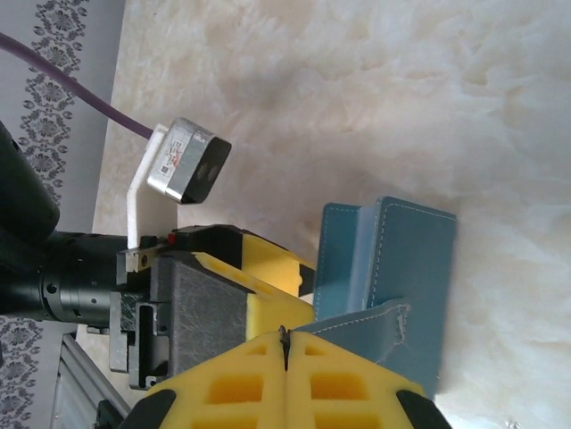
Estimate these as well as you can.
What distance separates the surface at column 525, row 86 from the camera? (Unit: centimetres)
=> 18.0 centimeters
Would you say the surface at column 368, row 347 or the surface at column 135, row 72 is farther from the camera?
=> the surface at column 135, row 72
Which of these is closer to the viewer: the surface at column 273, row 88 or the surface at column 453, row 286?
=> the surface at column 453, row 286
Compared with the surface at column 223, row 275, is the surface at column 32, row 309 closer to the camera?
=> no
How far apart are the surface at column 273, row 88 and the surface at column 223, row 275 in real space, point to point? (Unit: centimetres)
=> 21.0 centimeters
